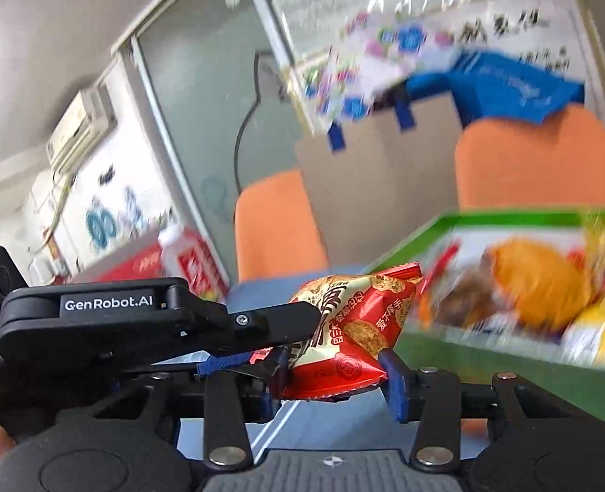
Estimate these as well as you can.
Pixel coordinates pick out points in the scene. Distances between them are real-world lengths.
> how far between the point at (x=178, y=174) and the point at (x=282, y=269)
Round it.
0.8 m
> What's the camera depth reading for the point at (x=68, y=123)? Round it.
1.6 m
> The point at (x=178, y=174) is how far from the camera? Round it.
1.5 m
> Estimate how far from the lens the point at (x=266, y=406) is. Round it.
0.1 m
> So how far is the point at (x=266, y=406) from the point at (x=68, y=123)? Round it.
2.1 m
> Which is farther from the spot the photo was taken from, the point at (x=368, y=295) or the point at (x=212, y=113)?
the point at (x=212, y=113)
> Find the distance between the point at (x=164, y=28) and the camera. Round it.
1.2 m
